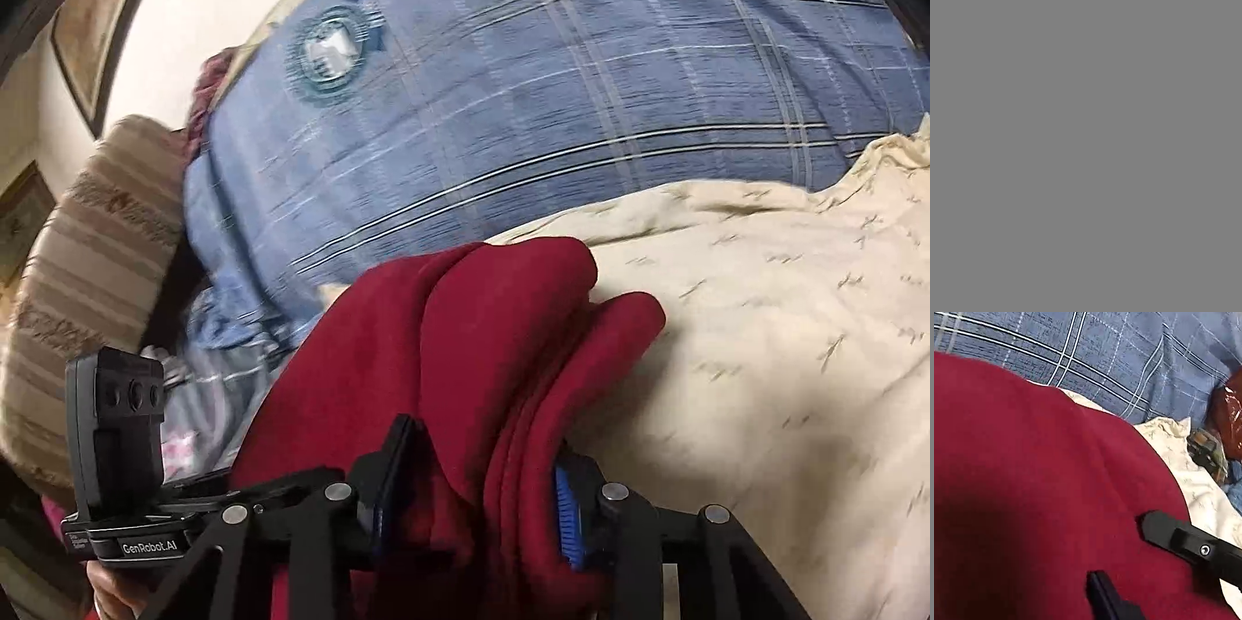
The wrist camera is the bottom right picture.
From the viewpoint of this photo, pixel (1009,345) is 11.7 inches away.
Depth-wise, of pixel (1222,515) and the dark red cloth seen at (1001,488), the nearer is the dark red cloth seen at (1001,488).
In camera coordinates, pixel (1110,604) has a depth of 3.5 inches.
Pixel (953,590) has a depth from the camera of 2.9 inches.
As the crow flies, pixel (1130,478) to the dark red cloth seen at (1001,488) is 3.7 inches.
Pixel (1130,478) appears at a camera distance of 6.9 inches.
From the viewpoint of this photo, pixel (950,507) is 3.5 inches away.
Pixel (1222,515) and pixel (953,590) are 18.8 inches apart.
